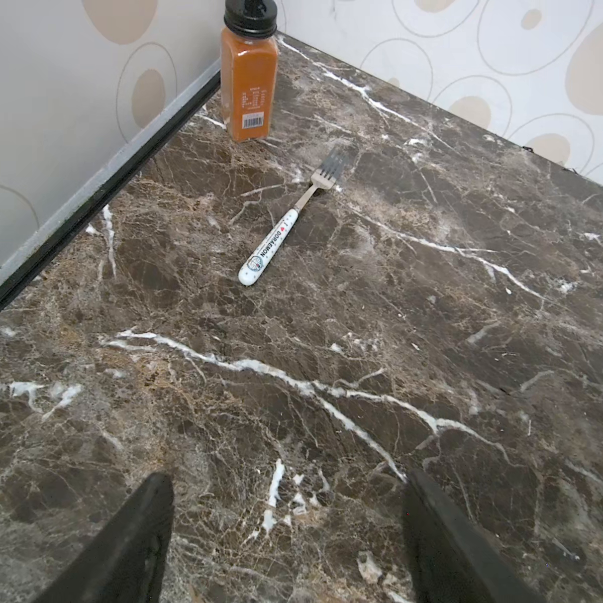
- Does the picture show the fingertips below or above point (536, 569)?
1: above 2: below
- 1
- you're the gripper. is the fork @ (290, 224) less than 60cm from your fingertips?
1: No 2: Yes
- 2
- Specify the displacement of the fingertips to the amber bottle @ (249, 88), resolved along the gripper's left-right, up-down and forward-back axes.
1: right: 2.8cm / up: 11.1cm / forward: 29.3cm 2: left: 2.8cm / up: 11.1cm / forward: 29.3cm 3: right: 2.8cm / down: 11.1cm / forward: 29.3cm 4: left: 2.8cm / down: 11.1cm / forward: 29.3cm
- 2
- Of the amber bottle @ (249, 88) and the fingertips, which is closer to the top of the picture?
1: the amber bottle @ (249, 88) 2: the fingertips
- 1
